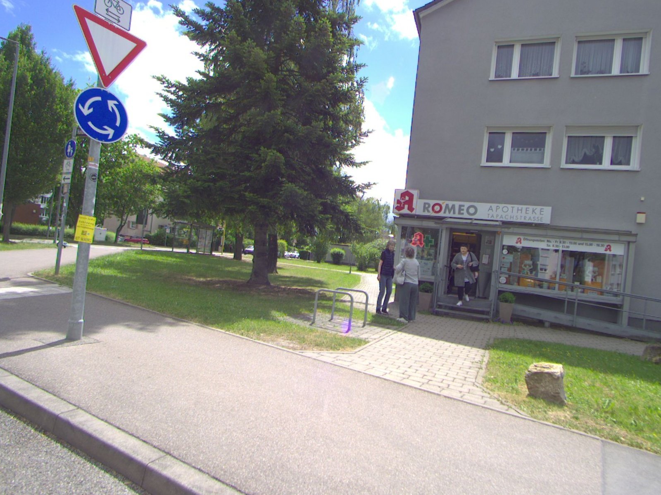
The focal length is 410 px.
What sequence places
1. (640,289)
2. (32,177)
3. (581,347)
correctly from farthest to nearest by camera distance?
(32,177) → (640,289) → (581,347)

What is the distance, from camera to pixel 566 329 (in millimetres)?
10477

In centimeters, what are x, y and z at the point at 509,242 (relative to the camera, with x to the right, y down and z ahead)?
(558, -15, 1251)

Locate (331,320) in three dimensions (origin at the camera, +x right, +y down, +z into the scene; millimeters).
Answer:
(17, 1447, 8319)

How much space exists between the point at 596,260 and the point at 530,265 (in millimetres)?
1863

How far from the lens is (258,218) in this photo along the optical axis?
13354 mm

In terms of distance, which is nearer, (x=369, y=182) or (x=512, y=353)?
(x=512, y=353)

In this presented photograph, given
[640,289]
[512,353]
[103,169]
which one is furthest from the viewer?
[103,169]

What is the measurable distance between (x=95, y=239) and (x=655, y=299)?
58.3 m

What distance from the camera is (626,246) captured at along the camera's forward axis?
1137 centimetres

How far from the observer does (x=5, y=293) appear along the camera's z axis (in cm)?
720

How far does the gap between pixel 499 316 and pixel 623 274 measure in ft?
12.8

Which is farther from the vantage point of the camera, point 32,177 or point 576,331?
point 32,177

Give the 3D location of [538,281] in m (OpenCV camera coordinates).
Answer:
(6.51, 1.04, 12.51)

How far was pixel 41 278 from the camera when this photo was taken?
8.76 m

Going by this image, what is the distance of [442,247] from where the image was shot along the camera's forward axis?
1320 centimetres

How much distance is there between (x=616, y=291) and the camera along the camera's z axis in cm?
1010

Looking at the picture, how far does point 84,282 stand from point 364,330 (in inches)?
239

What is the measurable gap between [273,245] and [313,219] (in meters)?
11.9

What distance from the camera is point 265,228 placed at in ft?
43.8

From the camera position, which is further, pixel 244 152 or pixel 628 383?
pixel 244 152

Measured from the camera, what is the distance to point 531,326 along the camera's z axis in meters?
10.6

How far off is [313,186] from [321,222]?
1.07m
